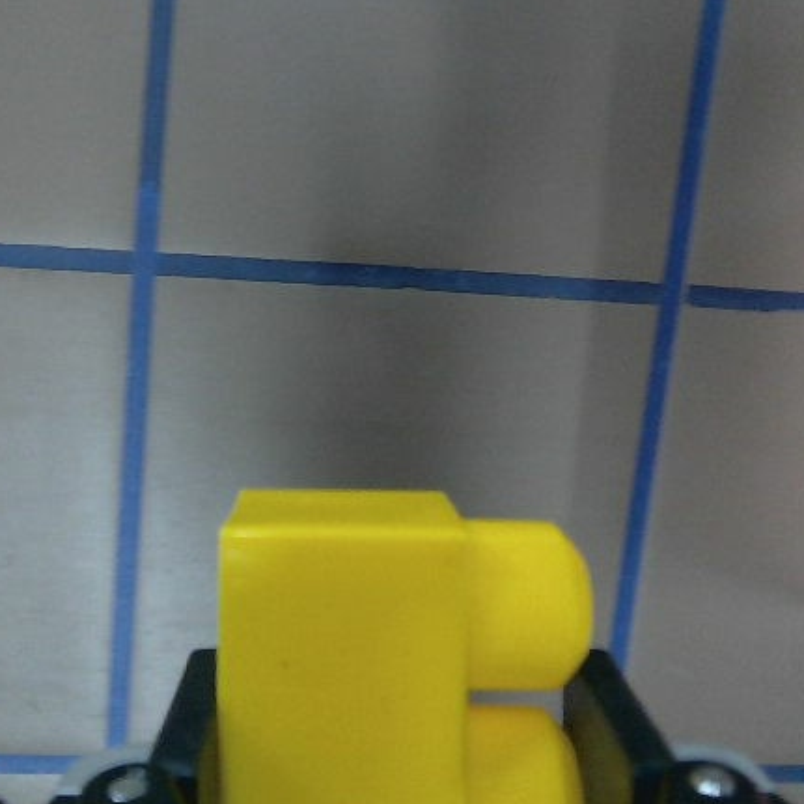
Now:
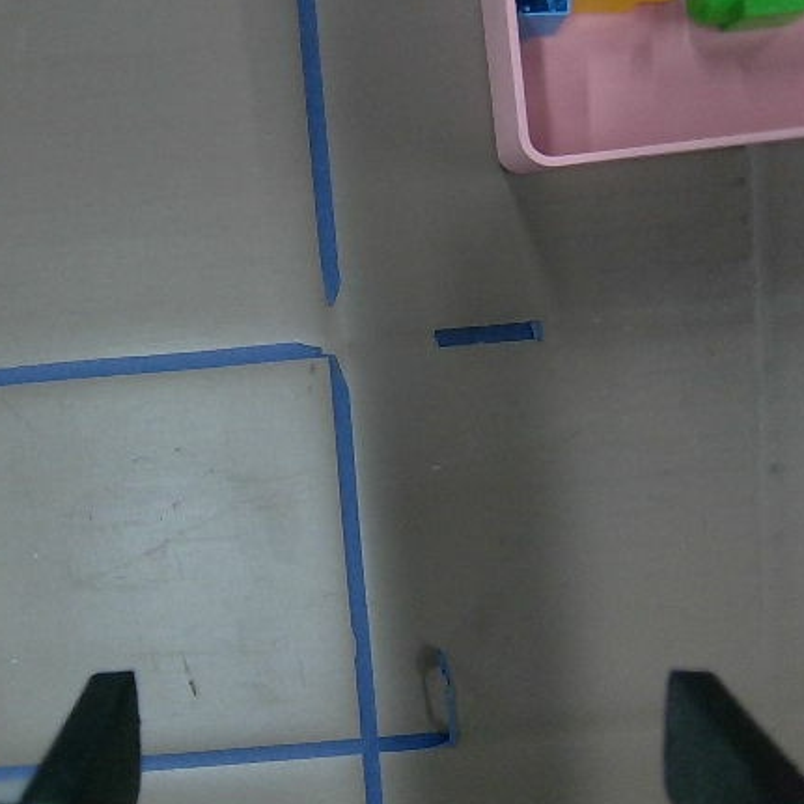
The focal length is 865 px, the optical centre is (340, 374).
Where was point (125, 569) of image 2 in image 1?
out of view
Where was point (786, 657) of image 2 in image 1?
out of view
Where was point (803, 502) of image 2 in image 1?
out of view
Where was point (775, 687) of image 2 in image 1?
out of view
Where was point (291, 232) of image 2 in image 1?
hidden
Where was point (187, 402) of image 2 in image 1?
hidden
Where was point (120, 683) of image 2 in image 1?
on the gripper
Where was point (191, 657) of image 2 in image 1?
out of view
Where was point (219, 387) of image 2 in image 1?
hidden
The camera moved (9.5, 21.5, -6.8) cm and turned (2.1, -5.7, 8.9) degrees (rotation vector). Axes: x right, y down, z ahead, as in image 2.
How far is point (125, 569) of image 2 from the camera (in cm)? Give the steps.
In image 1: out of view, so can't triangulate
Estimated depth ~ 50.8 cm
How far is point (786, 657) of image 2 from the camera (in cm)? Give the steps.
In image 1: out of view, so can't triangulate
Estimated depth ~ 51.1 cm
